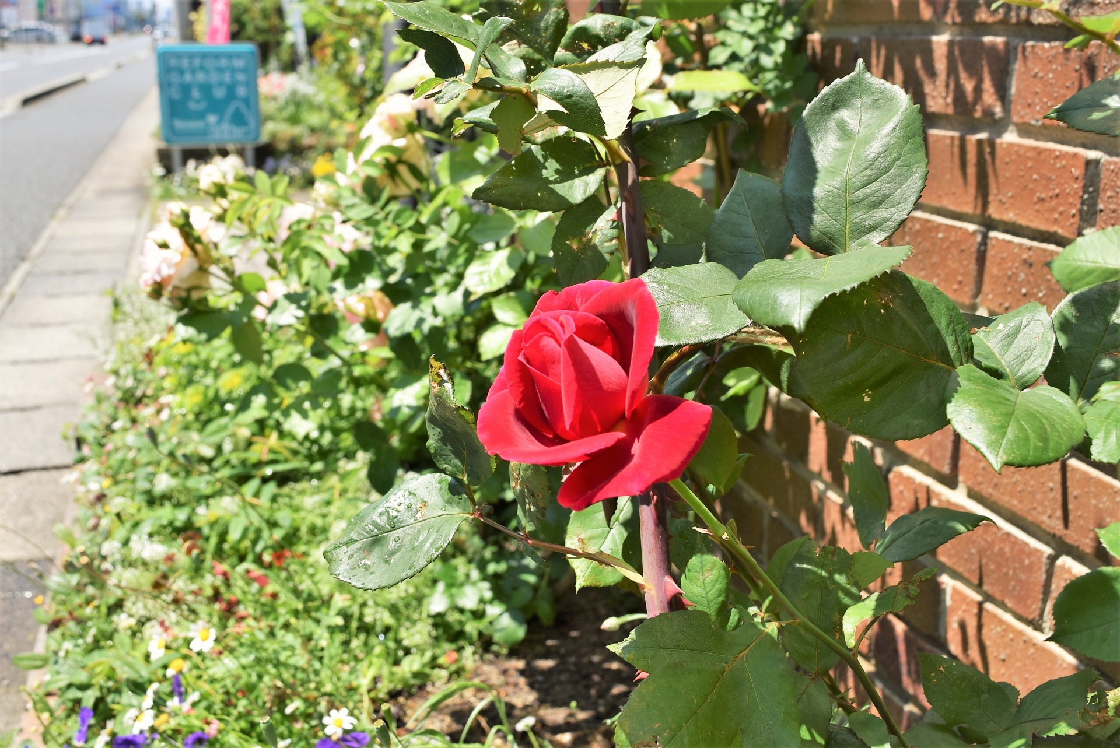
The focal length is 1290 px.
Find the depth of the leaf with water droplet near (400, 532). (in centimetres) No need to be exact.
59 cm.
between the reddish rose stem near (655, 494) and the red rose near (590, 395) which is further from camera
The reddish rose stem.
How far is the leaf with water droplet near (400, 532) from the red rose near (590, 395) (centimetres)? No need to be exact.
14 cm.
